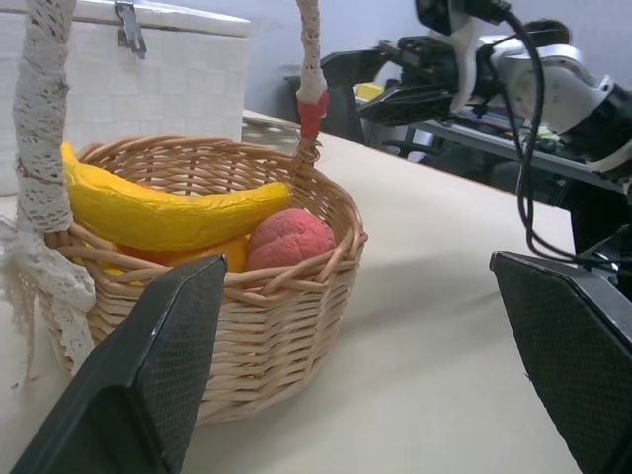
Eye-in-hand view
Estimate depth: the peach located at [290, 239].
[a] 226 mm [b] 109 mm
a
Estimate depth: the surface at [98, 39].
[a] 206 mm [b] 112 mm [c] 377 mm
c
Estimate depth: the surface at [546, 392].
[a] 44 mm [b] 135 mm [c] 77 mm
c
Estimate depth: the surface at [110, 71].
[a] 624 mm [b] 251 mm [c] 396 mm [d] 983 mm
c
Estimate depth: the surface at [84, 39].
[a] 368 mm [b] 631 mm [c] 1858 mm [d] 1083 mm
a
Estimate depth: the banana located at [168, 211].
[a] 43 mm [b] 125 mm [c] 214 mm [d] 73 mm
c
